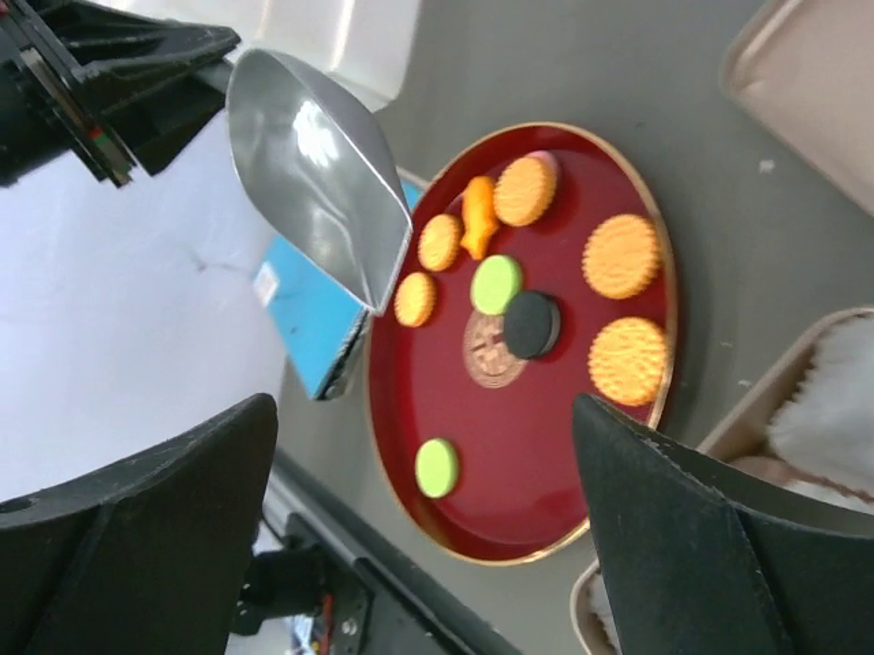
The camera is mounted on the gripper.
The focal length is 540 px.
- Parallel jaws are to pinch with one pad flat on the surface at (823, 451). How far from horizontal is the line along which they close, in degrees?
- About 81°.
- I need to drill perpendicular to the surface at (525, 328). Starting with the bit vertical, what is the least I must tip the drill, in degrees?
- About 1°.
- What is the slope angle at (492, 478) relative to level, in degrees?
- About 1°.
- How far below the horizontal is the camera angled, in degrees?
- About 35°.
